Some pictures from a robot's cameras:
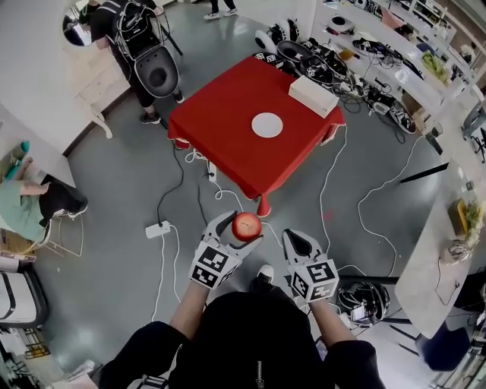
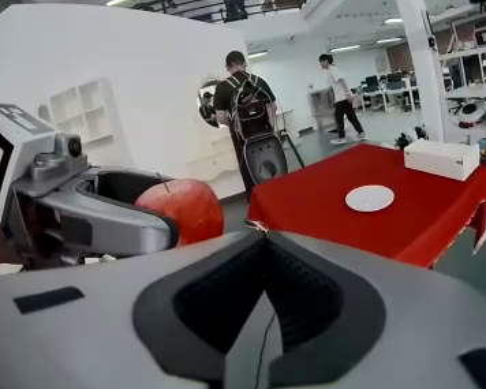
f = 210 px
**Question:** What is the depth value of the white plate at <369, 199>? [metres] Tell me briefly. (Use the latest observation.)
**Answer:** 0.60m.

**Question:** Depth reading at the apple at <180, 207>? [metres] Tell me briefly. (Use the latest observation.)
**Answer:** Approximately 0.16m.

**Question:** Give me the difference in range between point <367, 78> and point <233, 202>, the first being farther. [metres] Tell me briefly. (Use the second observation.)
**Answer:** About 2.40m.

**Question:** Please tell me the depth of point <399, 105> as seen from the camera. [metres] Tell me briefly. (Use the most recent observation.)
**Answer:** Close to 5.08m.

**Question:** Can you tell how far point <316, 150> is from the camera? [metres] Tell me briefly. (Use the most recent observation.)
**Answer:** Roughly 3.59m from the viewpoint.

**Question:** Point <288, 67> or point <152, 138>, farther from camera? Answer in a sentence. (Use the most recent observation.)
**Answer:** Point <288, 67>, it's more distant.

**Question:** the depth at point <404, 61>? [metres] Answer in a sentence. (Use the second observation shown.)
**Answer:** I'd say 4.39m.

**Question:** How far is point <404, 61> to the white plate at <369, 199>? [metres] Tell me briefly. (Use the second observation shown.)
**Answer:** Best guess: 7.25m.

